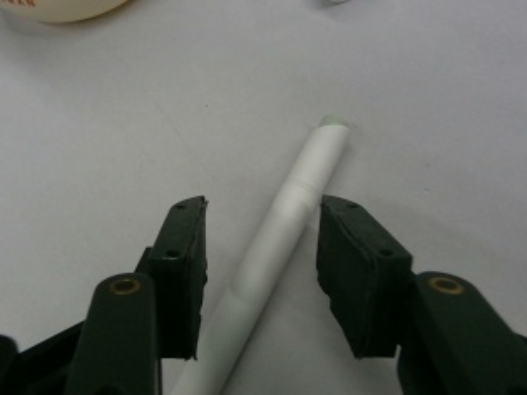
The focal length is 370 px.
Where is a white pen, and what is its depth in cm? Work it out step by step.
Pixel: (271, 243)
Edge pixels: (244, 256), (279, 275)
Size in pixels = √((279 - 244)² + (275 - 256)²) = 40 px
Actual size ≈ 1.3 cm
Depth = focal length · actual size / size in pixels = 370 · 1.3 / 40 = 12.0 cm
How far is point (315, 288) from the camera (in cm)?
11.6
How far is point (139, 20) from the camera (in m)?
0.167
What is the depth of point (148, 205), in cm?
13.5
